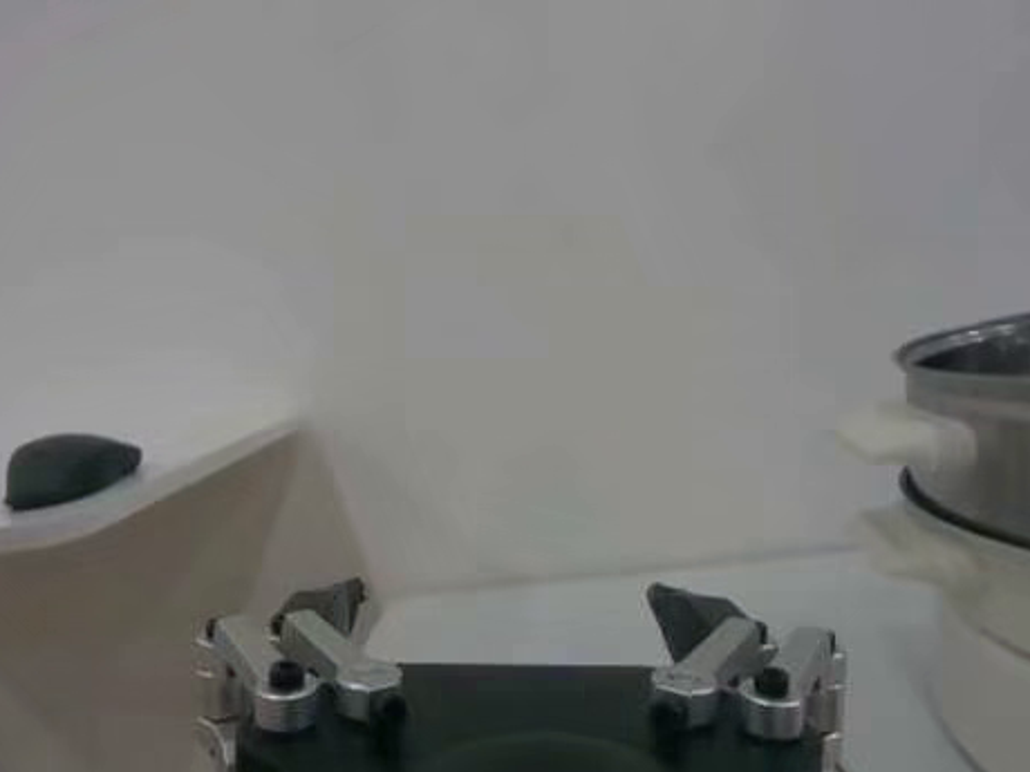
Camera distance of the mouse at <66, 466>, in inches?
20 in
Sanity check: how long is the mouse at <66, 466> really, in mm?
95 mm
